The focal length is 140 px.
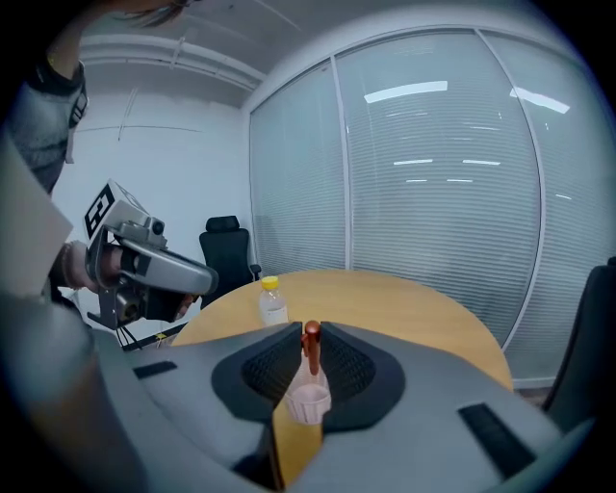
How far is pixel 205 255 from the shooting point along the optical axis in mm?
1313

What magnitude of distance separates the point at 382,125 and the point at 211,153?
66.29 inches

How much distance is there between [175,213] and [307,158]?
1.365 meters

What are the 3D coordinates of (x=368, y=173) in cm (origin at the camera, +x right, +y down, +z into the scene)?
(34.2, -42.3, 76.1)

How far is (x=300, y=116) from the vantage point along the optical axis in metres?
0.934

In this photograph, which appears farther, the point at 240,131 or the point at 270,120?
the point at 240,131

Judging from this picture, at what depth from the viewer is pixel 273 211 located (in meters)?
1.308

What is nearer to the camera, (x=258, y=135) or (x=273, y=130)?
(x=273, y=130)

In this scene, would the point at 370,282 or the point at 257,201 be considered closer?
the point at 370,282

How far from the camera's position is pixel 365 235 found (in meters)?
0.845

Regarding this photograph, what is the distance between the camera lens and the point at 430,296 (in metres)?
0.510

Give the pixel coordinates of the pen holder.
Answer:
(308,403)

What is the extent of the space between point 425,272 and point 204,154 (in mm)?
2197

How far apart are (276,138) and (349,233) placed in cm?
108.0

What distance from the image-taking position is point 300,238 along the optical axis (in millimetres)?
1161

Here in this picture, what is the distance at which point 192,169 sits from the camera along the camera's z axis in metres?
1.185

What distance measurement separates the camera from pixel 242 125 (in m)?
1.410

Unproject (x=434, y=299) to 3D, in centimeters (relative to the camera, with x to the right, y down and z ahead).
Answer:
(52.3, 22.3, 47.6)
